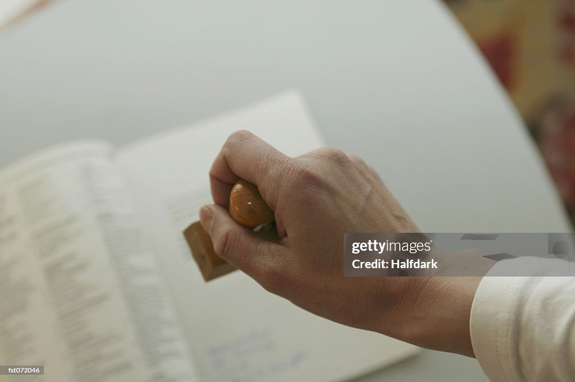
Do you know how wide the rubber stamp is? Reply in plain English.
The width of the rubber stamp is 5.1 cm.
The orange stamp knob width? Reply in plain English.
For the orange stamp knob, the width is 2.6 cm.
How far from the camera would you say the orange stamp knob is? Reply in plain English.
The camera is separated from the orange stamp knob by 50.7 cm.
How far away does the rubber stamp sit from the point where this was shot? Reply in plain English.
Judging by eye, the rubber stamp is 51.0 cm from the camera.
